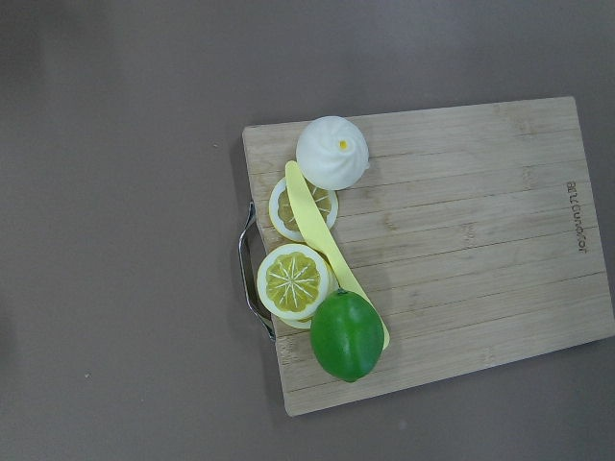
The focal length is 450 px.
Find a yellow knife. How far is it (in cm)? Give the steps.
Position in the image: (312, 226)
Edge pixels: (307, 243), (329, 232)
Size in pixels = sqrt((329 - 307)^2 + (243 - 232)^2) = 25 px
Actual size ≈ 2.1 cm
Depth = focal length * actual size / size in pixels = 450 * 2.1 / 25 = 37.8 cm
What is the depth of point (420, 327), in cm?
39.1
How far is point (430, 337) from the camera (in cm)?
39.2
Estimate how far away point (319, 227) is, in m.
0.37
